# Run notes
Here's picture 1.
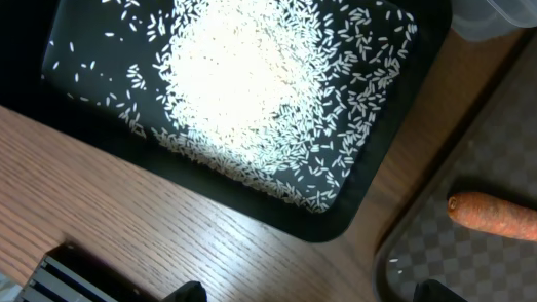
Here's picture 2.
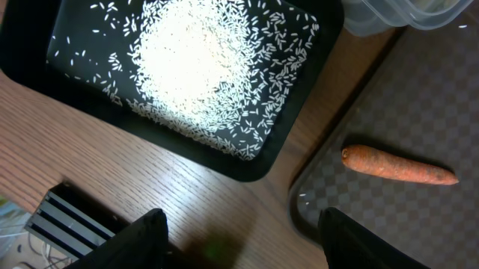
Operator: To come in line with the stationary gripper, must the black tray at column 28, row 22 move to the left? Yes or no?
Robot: no
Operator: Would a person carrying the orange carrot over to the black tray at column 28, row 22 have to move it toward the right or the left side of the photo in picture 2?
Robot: left
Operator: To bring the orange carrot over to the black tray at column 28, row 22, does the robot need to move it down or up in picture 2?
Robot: up
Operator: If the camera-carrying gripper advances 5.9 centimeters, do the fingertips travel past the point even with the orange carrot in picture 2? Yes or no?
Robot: no
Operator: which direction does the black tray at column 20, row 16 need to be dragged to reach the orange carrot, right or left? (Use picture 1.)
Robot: right
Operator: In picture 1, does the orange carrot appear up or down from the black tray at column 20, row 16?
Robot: down
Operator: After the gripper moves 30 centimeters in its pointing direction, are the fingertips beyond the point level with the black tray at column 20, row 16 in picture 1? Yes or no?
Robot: yes
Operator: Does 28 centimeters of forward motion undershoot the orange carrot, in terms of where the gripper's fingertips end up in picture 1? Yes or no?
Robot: no
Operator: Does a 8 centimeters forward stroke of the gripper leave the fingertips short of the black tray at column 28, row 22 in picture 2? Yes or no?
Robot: yes
